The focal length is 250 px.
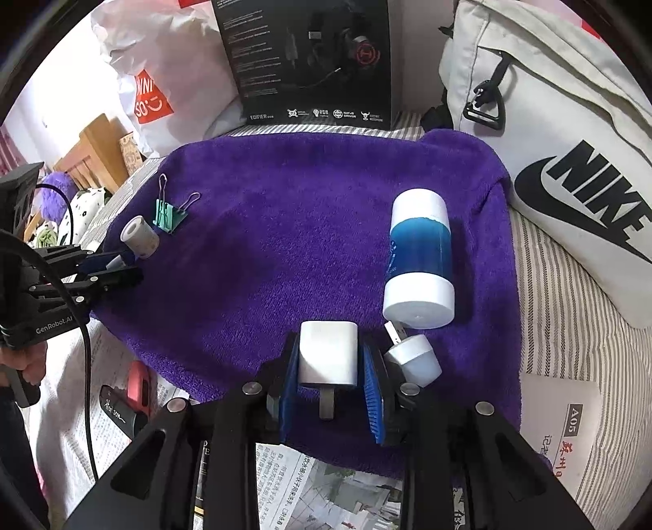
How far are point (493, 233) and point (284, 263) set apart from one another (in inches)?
5.29

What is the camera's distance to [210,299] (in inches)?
6.10

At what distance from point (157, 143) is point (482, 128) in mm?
429

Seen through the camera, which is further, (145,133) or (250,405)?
(145,133)

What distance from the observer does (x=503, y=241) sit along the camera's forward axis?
11.9 centimetres

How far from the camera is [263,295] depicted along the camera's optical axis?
15.1cm

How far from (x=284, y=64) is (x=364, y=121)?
0.12 metres

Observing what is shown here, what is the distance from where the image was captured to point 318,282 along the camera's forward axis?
0.15 meters

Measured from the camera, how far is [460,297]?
5.28 inches

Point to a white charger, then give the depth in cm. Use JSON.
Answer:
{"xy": [328, 358], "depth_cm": 10.2}

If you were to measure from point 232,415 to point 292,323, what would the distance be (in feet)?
0.26

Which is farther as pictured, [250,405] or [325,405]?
[325,405]

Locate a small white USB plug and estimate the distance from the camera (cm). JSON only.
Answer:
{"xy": [411, 356], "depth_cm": 9.7}

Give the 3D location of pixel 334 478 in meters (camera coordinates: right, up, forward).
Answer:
(0.002, -0.101, 0.097)

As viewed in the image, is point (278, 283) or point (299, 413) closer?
point (299, 413)

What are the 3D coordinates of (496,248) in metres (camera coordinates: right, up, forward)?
(0.094, 0.016, 0.120)

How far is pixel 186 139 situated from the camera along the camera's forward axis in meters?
0.29

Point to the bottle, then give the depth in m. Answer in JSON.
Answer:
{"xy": [419, 261], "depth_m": 0.113}

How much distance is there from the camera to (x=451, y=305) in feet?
0.34

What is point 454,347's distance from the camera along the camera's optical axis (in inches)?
4.71
